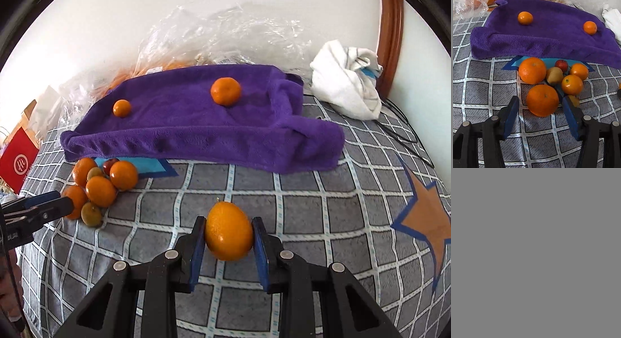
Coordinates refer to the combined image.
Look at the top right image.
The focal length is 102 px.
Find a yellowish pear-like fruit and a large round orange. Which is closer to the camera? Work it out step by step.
Yellowish pear-like fruit: at (554, 75), depth ~ 14.3 cm
Large round orange: at (542, 100), depth ~ 11.2 cm
Depths: 11.2 < 14.3
Closer: large round orange
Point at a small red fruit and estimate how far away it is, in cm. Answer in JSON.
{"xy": [561, 65], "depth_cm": 15.9}
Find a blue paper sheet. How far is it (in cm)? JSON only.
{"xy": [512, 64], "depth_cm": 15.7}
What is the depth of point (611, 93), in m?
0.173
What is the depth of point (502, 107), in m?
0.121
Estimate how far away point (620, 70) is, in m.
0.223
